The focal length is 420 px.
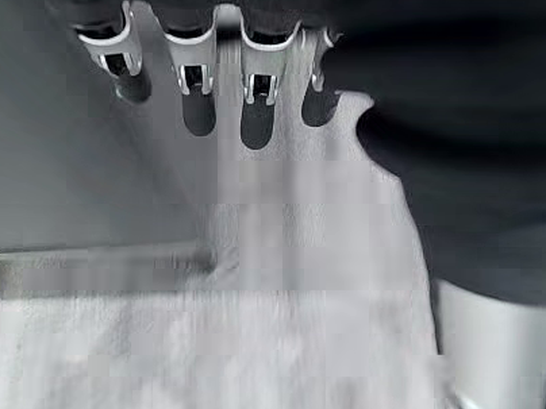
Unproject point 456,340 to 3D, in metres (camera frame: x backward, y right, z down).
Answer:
(-0.102, 0.043, 0.032)

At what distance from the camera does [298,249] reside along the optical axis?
66.3cm

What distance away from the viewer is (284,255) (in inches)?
25.94

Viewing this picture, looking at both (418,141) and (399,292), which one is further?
(399,292)

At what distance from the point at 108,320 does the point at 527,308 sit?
2.111 feet

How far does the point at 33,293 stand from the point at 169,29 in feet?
2.12

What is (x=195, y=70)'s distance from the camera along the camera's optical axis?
0.519 ft

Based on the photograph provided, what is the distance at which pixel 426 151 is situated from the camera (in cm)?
7.6

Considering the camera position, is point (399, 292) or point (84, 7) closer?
point (84, 7)

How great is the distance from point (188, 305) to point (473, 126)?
613 millimetres

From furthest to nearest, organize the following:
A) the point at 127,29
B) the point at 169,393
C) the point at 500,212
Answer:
1. the point at 169,393
2. the point at 127,29
3. the point at 500,212

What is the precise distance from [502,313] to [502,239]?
0.02m

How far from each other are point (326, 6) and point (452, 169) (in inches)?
1.36

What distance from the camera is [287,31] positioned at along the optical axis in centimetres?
12.6

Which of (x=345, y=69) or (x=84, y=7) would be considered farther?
(x=84, y=7)

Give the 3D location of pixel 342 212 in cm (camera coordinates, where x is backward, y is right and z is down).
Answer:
(-68.0, 10.9, 1.3)

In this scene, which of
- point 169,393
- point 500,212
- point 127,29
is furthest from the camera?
point 169,393

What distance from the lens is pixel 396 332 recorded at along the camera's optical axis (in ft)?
1.99

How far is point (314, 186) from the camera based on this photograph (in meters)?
0.70

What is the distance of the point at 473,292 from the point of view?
0.294 feet

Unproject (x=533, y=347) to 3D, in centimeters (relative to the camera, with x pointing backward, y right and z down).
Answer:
(-9.1, 5.3, 3.0)

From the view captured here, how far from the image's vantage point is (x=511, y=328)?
0.295 feet

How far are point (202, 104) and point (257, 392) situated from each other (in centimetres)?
51.1
